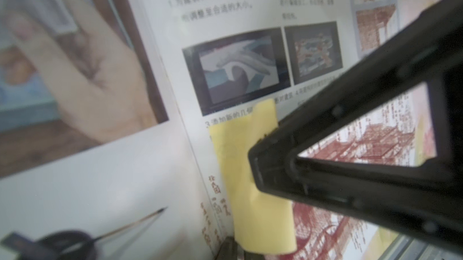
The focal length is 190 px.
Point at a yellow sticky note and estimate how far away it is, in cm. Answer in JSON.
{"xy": [255, 203], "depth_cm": 9.1}
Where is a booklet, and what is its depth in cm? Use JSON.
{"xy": [88, 197], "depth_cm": 6.4}
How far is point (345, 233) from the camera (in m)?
0.138
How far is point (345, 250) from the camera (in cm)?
14.0
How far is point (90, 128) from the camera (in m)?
0.063
